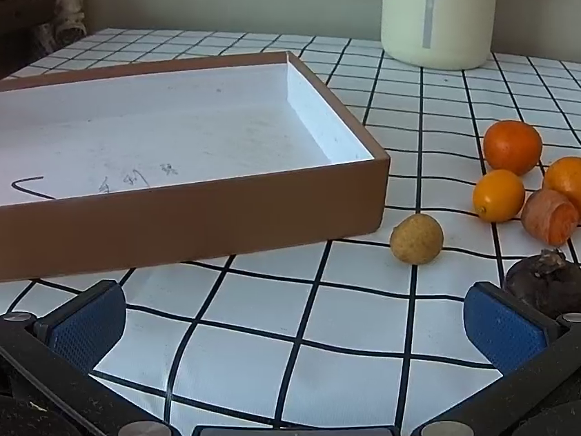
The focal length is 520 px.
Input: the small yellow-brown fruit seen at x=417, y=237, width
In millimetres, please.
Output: Maybe 27 millimeters.
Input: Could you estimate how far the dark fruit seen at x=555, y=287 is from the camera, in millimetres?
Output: I'd estimate 204 millimeters.
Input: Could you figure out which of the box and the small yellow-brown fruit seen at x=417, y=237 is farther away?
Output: My answer is the box.
